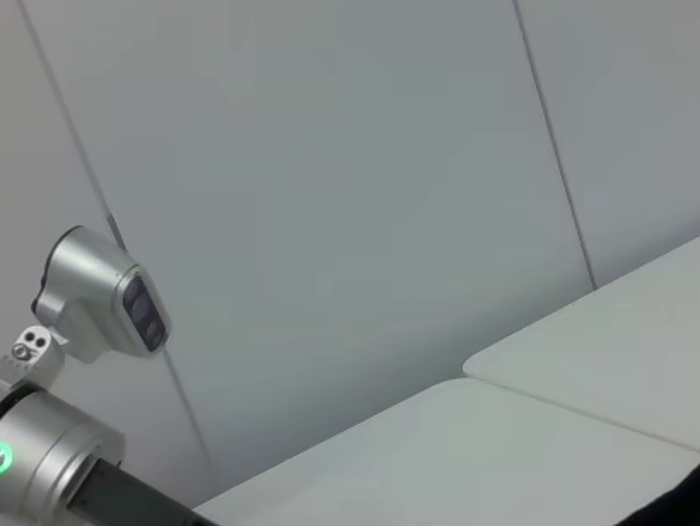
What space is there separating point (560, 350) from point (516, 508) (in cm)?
23.6

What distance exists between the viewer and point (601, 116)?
942mm

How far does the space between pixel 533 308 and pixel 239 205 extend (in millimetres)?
295

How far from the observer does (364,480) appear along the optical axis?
2.364ft

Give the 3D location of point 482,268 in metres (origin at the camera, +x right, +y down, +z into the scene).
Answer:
(0.118, 0.005, 0.919)

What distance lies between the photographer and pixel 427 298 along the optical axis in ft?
2.959

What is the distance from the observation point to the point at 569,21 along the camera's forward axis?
0.913m

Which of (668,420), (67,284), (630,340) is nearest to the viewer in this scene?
(67,284)

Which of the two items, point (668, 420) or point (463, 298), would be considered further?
point (463, 298)

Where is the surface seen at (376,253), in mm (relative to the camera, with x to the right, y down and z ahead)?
(23, -8, 877)

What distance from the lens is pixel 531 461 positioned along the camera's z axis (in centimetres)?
66.9

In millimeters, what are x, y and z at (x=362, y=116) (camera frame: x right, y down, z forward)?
(11, -121, 854)

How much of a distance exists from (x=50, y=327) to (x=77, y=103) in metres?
0.272

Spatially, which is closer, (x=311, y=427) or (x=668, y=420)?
(x=668, y=420)

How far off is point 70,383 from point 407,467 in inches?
10.64

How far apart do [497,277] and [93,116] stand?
1.239 ft

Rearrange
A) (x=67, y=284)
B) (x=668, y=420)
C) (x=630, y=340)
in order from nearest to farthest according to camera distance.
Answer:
(x=67, y=284)
(x=668, y=420)
(x=630, y=340)

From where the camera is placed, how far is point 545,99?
3.008ft

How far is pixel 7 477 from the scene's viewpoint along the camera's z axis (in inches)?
18.55

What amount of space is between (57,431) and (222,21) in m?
0.414

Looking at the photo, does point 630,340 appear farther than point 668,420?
Yes

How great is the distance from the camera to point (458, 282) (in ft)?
2.988

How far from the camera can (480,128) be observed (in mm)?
897
